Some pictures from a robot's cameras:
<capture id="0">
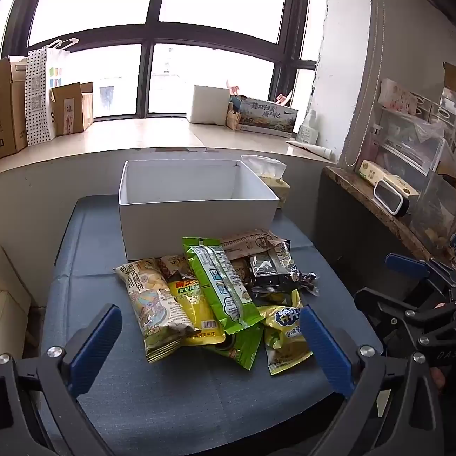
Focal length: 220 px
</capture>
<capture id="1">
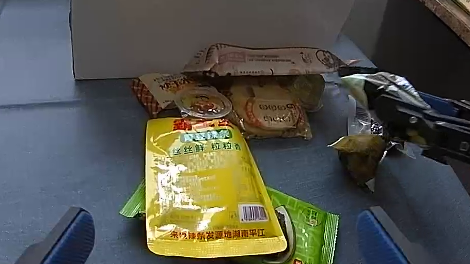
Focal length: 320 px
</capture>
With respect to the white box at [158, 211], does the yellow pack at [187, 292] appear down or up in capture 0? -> down
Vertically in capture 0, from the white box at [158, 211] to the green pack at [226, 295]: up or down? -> down
